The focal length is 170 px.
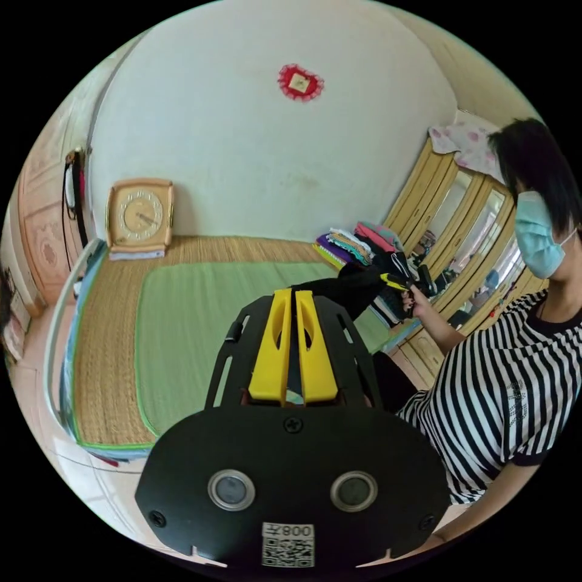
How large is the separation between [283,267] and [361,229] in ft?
2.938

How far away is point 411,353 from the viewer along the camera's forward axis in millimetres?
1601

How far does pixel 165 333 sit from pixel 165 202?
0.612 m

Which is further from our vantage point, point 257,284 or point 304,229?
point 304,229

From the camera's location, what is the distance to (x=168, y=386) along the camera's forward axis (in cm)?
35.7

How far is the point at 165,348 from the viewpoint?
0.428 meters

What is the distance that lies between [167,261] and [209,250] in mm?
230

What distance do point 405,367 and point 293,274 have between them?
1688 millimetres

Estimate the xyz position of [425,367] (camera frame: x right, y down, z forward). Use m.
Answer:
(1.481, 0.799, 1.479)

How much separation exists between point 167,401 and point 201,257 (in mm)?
656

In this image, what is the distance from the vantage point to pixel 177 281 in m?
0.614

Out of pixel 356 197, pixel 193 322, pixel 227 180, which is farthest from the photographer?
pixel 356 197

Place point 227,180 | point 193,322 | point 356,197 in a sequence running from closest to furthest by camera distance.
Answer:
point 193,322 < point 227,180 < point 356,197

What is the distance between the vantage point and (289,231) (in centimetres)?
117.5

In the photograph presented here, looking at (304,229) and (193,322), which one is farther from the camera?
(304,229)

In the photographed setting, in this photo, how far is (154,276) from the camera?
58.0 cm

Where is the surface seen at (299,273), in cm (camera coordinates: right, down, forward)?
(3.1, -13.2, 97.8)

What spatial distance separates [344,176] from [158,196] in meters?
1.166

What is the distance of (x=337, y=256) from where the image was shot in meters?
1.225

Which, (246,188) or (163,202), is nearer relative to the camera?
(163,202)

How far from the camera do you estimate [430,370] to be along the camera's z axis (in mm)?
1438

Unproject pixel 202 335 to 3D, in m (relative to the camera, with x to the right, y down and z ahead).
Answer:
(-0.308, 0.130, 0.514)

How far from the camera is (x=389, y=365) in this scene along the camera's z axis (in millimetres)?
644
